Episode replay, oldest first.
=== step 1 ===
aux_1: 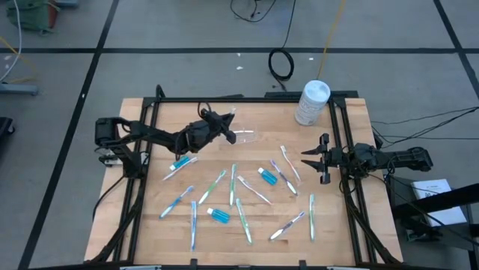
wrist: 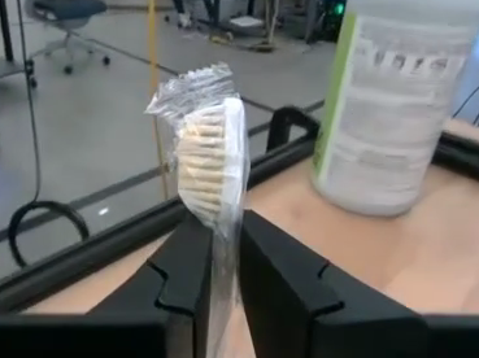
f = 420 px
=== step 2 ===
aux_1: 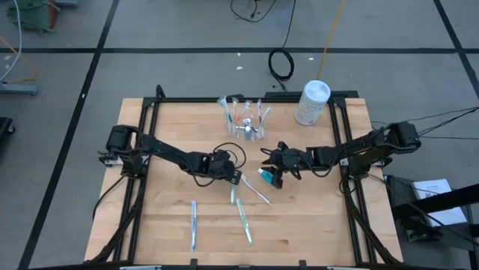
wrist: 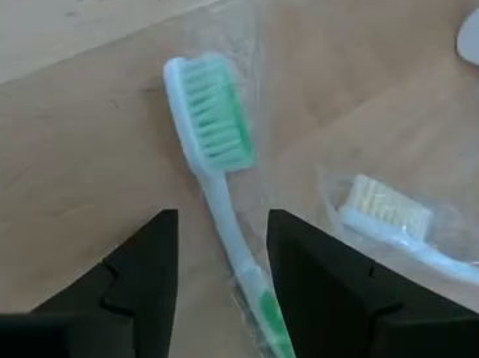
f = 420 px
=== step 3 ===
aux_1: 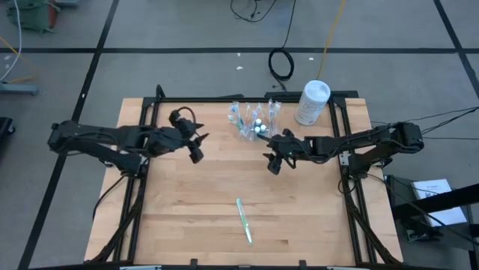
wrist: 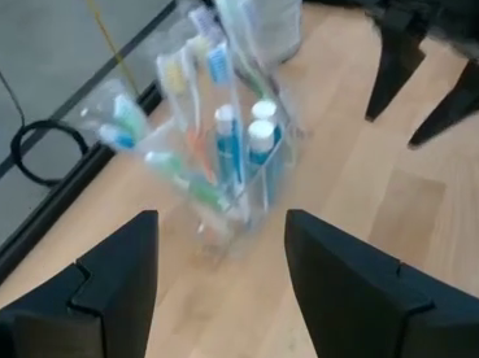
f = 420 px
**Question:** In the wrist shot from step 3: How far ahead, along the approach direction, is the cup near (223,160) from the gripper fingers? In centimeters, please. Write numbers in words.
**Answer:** twenty-four centimetres

